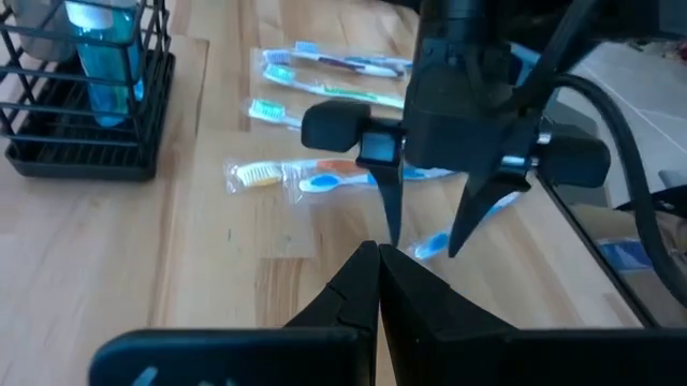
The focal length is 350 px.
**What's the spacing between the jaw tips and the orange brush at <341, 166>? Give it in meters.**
0.24 m.

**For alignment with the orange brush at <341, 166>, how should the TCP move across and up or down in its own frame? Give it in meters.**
0.02 m to the left and 0.04 m down.

